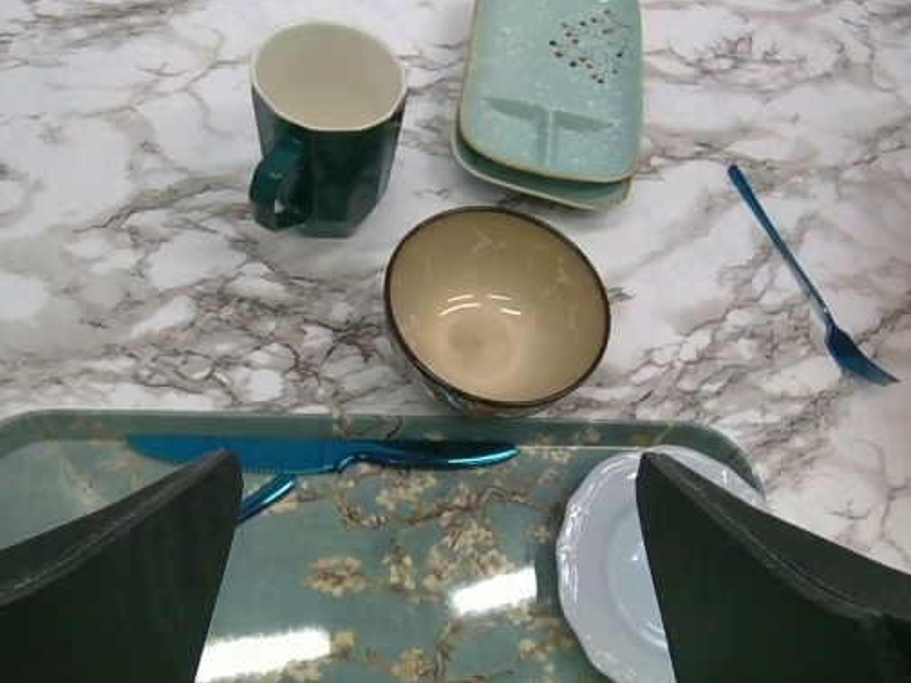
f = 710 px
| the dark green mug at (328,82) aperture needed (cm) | 7.6 |
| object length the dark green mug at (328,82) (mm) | 123 |
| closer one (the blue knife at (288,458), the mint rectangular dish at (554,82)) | blue knife |
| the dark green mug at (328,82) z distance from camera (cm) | 38.3 |
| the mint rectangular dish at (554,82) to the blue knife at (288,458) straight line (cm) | 35.2 |
